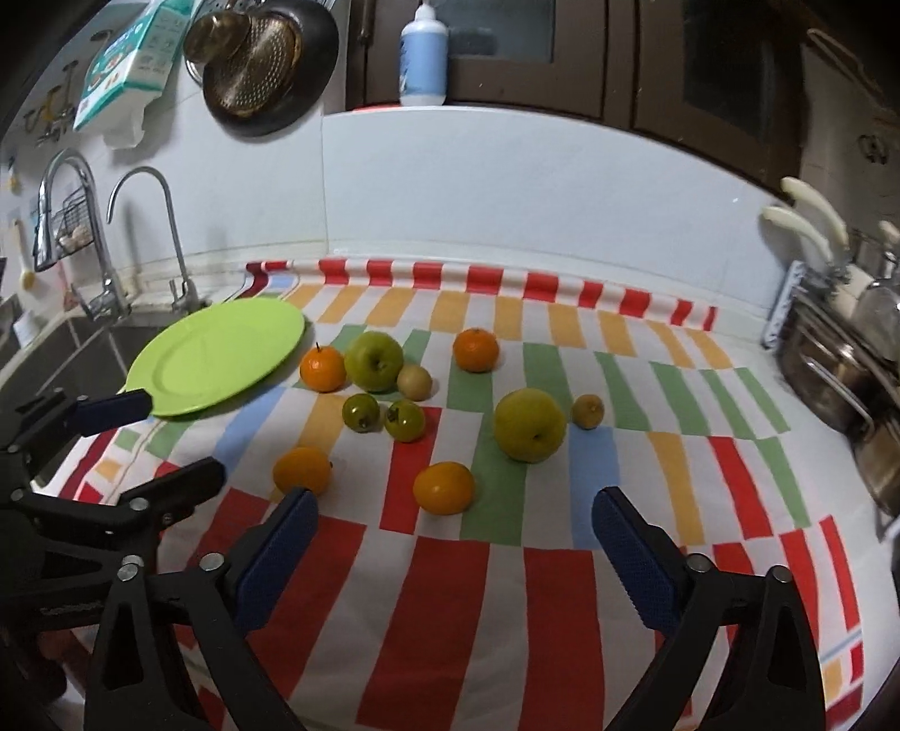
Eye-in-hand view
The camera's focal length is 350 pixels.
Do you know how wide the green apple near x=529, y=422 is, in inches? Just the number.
1.9

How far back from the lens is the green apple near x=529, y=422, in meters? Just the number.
0.211

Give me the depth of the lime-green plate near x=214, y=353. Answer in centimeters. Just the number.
31.2

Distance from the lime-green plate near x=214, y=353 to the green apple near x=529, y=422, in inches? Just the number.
13.0

